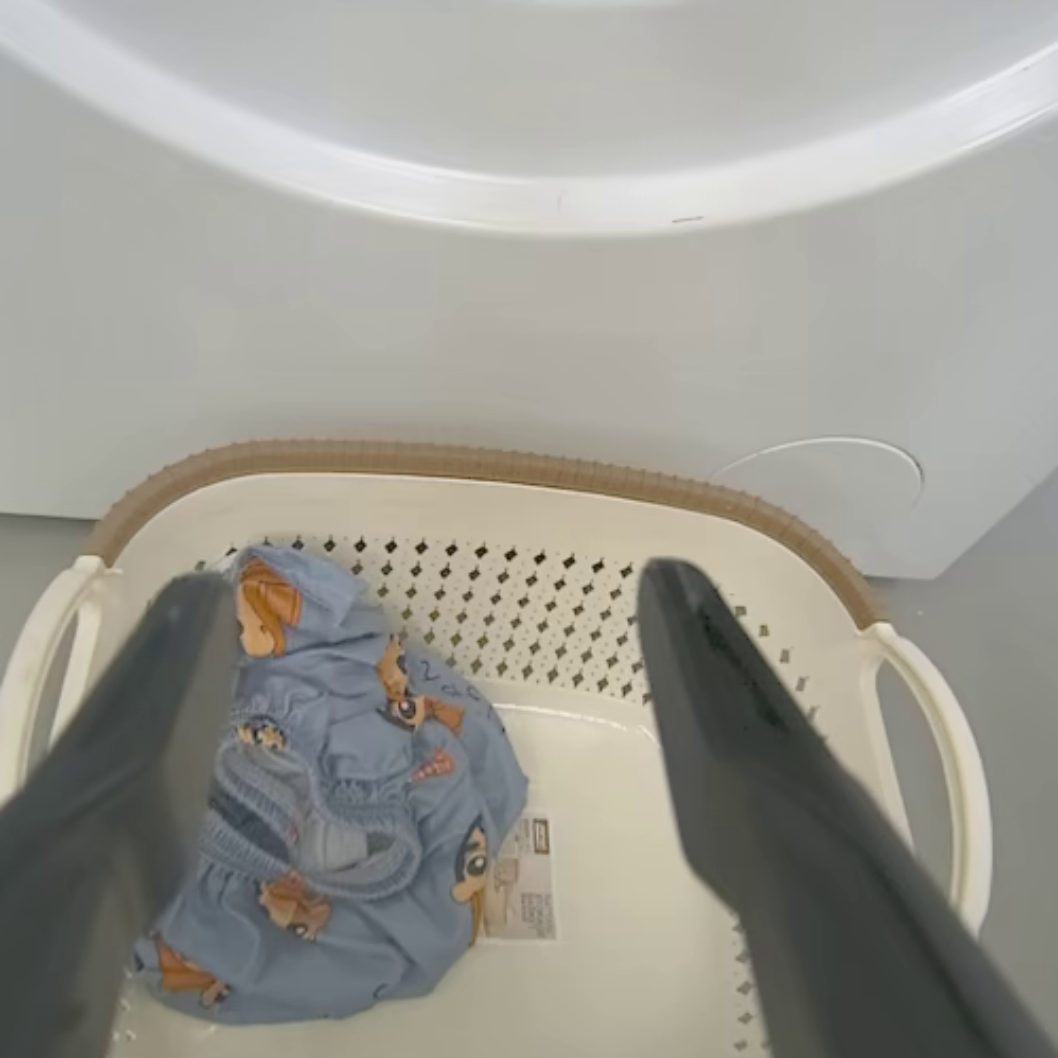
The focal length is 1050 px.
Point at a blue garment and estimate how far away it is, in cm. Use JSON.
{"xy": [353, 817], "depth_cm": 37.9}
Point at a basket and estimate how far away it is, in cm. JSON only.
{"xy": [471, 465], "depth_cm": 38.1}
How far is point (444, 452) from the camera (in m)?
0.38
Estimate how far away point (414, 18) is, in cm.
28.9
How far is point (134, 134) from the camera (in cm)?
29.4
